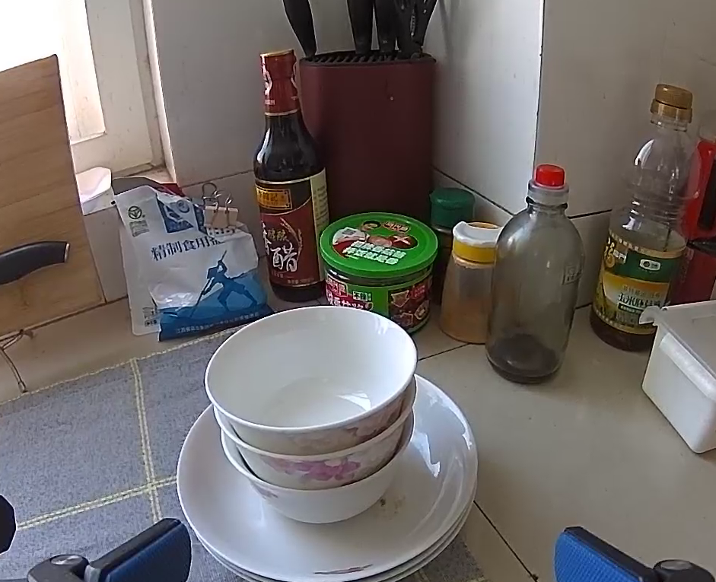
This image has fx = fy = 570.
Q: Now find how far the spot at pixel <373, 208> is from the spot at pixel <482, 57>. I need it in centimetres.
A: 18.2 centimetres
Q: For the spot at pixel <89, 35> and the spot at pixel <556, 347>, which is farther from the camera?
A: The spot at pixel <89, 35>
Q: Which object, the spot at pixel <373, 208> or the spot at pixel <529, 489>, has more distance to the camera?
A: The spot at pixel <373, 208>
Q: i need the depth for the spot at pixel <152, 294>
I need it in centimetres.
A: 52.4 centimetres
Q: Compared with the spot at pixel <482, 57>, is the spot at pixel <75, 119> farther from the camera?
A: Yes
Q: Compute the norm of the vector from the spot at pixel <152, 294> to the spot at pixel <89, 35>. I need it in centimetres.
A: 31.7 centimetres
